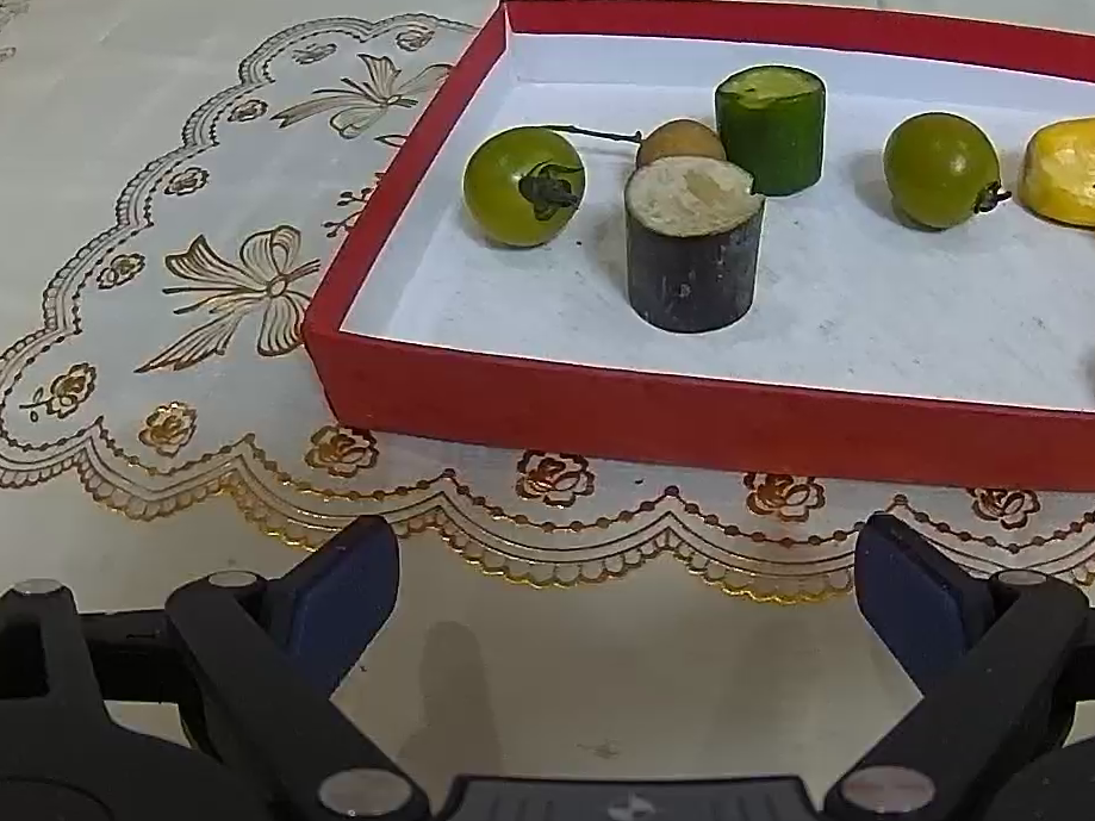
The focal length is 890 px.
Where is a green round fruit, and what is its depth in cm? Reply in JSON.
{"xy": [520, 176], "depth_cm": 24.0}
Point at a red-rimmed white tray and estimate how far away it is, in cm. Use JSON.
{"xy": [970, 354], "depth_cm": 22.5}
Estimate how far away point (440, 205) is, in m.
0.272
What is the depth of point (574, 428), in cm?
19.5
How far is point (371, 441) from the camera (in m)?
0.210
